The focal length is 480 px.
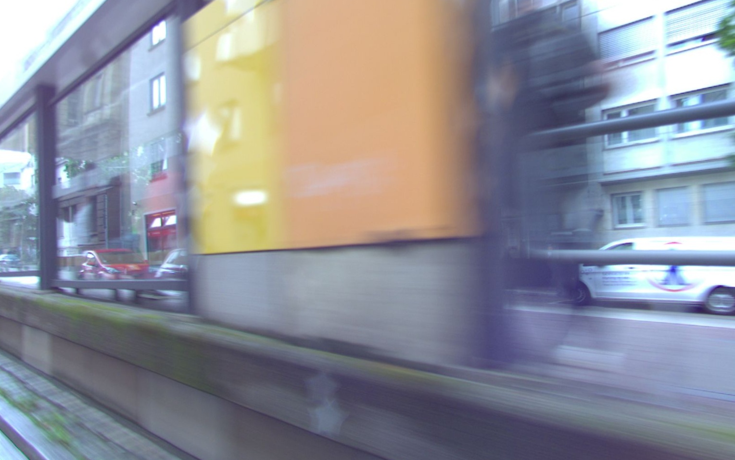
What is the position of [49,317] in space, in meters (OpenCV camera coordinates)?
(-3.33, 0.89, 5.11)

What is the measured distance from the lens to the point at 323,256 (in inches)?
86.4

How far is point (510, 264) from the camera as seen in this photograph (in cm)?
204

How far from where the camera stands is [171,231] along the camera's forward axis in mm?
3873

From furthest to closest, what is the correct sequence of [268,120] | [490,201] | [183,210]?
1. [183,210]
2. [268,120]
3. [490,201]

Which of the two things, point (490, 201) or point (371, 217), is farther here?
point (371, 217)

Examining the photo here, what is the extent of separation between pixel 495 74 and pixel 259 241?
5.10 ft

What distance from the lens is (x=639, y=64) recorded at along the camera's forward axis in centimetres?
197

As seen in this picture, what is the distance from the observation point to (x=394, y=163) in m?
1.97

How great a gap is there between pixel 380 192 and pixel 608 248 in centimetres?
102

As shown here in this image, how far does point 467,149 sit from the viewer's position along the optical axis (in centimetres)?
176

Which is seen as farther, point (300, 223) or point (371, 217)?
point (300, 223)

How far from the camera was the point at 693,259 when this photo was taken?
4.60ft

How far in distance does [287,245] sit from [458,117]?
1052mm

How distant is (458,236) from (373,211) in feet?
1.15

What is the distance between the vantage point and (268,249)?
8.60 feet

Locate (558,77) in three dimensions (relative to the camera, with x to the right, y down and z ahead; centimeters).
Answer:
(71, -55, 178)

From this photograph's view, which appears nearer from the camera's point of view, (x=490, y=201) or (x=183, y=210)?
(x=490, y=201)

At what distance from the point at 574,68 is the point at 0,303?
742 cm

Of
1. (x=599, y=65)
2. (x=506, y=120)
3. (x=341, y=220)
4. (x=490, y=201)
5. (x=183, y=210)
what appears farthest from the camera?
(x=183, y=210)

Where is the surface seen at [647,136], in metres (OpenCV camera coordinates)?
(0.90, -0.29, 1.52)

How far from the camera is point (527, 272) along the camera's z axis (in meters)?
2.16

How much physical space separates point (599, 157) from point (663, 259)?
63 cm
